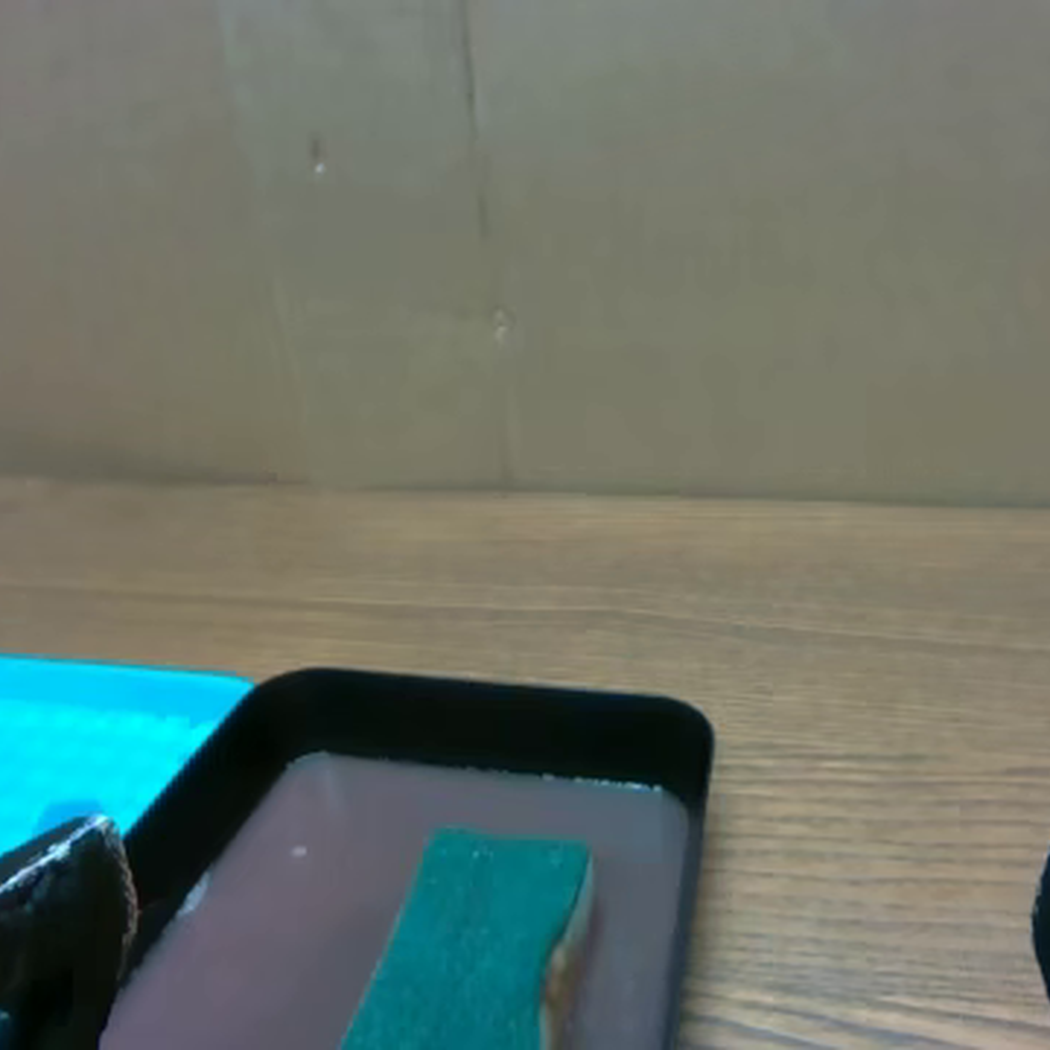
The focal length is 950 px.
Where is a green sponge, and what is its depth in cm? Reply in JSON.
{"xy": [465, 990], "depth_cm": 25.7}
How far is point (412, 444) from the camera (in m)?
0.660
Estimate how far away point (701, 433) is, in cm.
61.5
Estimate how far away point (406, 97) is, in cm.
54.9
